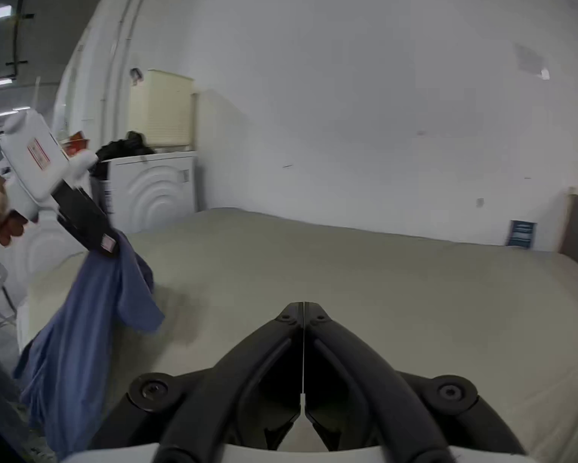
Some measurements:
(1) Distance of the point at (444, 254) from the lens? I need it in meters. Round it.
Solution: about 0.66 meters
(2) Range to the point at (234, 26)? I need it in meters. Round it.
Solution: about 0.94 meters
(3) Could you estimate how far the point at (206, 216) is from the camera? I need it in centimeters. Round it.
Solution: about 111 centimeters
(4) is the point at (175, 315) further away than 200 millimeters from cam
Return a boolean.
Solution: true
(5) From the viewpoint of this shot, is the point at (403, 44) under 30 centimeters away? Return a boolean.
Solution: false
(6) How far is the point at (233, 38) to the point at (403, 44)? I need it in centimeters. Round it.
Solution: about 104 centimeters
